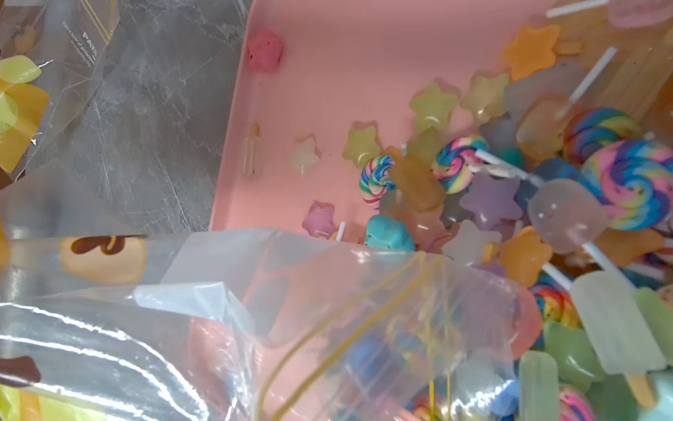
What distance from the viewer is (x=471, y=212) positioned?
185 millimetres

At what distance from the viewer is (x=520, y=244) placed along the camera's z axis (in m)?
0.166

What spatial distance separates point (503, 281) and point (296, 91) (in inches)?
6.38

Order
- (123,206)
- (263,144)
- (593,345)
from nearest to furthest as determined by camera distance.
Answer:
1. (593,345)
2. (263,144)
3. (123,206)

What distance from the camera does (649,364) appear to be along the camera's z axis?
138 mm

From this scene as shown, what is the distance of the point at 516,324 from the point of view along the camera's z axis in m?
0.157

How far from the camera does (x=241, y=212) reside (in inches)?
11.16

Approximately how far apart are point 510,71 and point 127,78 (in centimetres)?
32.7

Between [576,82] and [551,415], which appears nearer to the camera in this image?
[551,415]

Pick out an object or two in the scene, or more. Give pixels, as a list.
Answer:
- film (130, 333)

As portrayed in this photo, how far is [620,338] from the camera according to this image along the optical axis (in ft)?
0.466

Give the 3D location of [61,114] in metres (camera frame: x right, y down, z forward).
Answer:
(-0.280, -0.091, 0.402)

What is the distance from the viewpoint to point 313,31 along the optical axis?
26.3 centimetres

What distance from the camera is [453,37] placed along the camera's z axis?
0.718 ft

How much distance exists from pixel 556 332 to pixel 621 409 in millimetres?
25

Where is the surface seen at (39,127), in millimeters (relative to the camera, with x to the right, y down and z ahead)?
(-298, -79, 392)

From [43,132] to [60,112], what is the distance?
27mm

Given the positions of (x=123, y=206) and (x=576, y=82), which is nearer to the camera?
(x=576, y=82)
